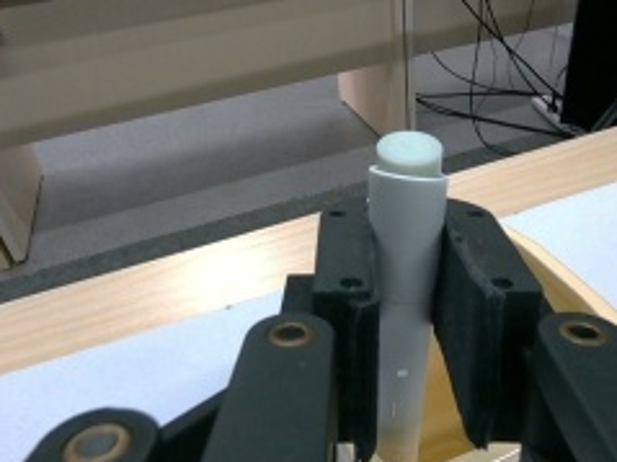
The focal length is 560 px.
Operator: how far is it the upright white marker @ (404, 272) to pixel (326, 202)
Give it in inches. Digits only.
Robot: 62
Operator: I'm wondering how far pixel (11, 42) is from pixel (50, 316). Give it in inches. Digits only.
Robot: 47
Operator: For the log: distance between pixel (478, 58) and pixel (11, 316)? Give it in inches. Digits only.
Robot: 65
